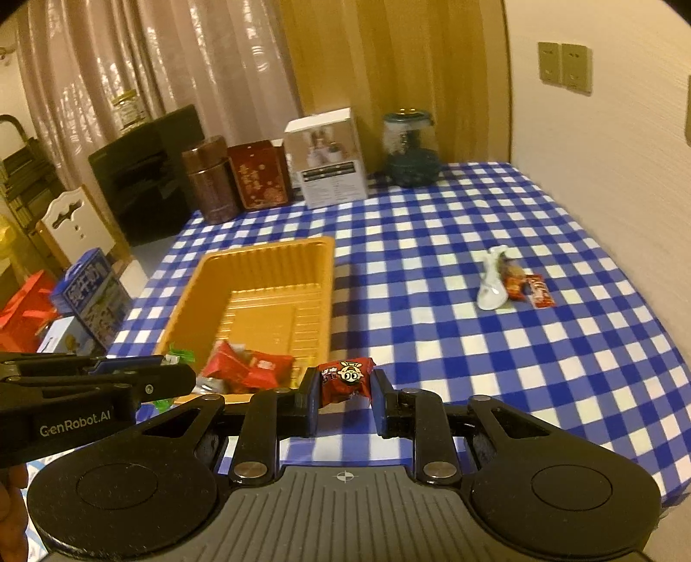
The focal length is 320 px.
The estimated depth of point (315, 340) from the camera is 40.5 centimeters.
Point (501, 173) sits 66.7 centimeters from the camera.
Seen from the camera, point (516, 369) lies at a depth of 31.1 centimeters.
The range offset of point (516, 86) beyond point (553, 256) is 12.6 centimeters.
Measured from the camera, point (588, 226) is 45.2 centimeters away.
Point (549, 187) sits 56.4 centimeters from the camera.
